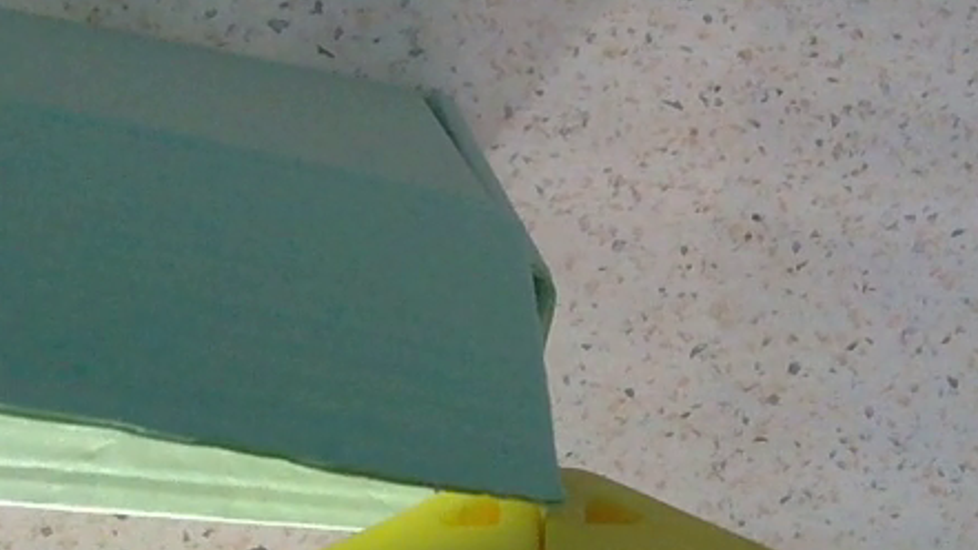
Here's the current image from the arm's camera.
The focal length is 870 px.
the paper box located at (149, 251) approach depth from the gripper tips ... 6 millimeters.
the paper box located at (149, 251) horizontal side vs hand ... Left.
